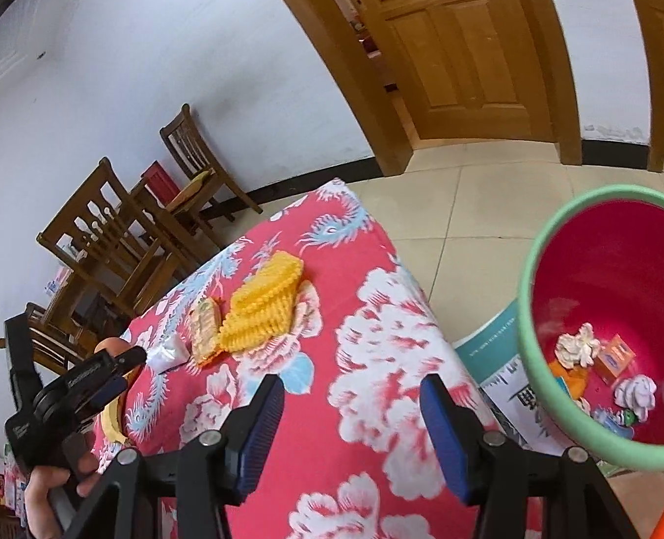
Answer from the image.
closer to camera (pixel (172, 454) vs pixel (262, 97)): pixel (172, 454)
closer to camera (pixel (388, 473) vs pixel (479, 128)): pixel (388, 473)
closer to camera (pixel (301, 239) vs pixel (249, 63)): pixel (301, 239)
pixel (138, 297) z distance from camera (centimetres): 107.9
